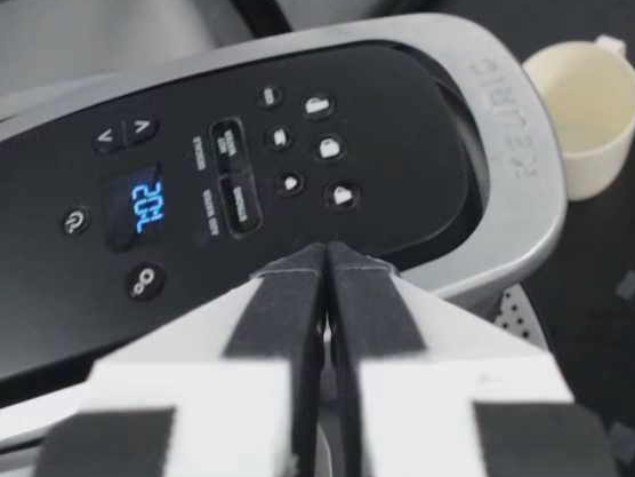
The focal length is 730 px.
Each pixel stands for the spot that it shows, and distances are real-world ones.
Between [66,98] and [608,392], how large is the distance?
0.349 meters

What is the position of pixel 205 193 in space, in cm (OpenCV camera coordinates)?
(-3.2, -1.3, 21.0)

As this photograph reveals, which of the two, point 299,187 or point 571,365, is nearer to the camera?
point 299,187

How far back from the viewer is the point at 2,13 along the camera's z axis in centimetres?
27.8

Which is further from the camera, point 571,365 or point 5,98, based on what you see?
point 571,365

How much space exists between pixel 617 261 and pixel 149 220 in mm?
342

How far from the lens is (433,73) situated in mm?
220

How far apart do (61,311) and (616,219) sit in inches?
14.56

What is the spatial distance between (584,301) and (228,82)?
31.3 cm

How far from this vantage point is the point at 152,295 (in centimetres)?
20.0

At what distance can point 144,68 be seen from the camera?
0.785 feet

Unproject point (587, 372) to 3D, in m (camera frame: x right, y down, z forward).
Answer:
(0.165, 0.082, 0.441)

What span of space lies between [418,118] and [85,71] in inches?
4.75

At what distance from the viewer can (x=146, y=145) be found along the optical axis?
0.725ft

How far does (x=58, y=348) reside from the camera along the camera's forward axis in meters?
0.202

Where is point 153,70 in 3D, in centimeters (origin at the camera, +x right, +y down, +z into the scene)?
(-5.3, -5.5, 23.7)

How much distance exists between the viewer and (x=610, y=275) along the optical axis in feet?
1.493

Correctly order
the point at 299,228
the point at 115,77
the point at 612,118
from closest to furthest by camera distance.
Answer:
1. the point at 299,228
2. the point at 115,77
3. the point at 612,118

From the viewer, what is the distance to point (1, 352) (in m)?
0.207

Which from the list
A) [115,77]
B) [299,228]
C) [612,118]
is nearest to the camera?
[299,228]

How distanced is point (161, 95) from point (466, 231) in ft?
0.341

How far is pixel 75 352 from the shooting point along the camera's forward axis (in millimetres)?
200

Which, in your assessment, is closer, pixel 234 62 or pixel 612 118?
pixel 234 62
